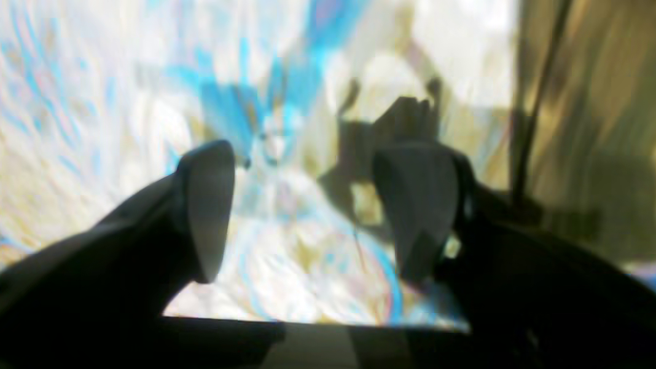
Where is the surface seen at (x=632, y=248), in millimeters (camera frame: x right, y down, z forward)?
(110, 23, 121)

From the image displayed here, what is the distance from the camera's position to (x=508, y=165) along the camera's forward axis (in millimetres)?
123

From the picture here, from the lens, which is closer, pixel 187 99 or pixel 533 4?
pixel 533 4

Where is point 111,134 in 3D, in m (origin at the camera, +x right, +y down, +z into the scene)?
(-0.122, -0.028, 0.185)

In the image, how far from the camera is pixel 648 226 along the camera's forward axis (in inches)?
4.61

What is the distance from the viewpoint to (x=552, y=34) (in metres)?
0.105

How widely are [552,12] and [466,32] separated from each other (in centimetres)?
2.5

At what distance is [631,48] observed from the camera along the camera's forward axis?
100mm

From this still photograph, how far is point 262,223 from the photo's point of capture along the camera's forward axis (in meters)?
0.171

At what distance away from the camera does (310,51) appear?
13.0 cm

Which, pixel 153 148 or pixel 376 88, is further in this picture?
pixel 153 148

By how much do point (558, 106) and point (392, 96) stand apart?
5.5 cm

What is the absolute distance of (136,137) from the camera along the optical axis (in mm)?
179

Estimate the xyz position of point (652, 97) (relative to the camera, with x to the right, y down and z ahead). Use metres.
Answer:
(0.100, -0.027, 0.103)

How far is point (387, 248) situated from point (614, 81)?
0.327 feet

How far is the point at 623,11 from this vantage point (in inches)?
3.83

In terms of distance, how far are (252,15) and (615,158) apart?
14.1 centimetres

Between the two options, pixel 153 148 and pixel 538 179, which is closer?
pixel 538 179

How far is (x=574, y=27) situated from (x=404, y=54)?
5.1 cm

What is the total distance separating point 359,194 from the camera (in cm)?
14.7

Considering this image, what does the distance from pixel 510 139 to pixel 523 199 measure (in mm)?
24
